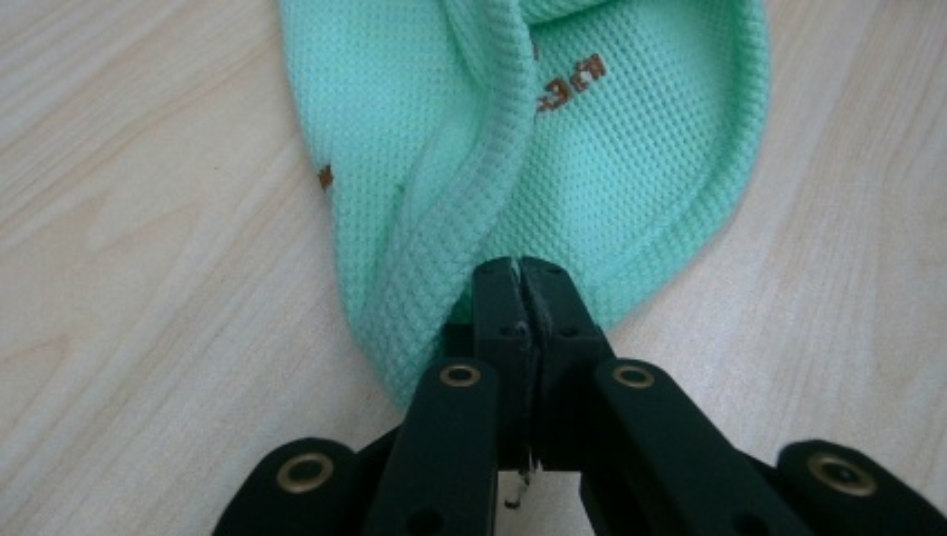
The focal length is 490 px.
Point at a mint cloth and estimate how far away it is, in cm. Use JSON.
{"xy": [530, 128], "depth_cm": 9.9}
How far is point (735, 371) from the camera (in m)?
0.116
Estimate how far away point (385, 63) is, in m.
0.119
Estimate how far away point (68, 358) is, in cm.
11.0
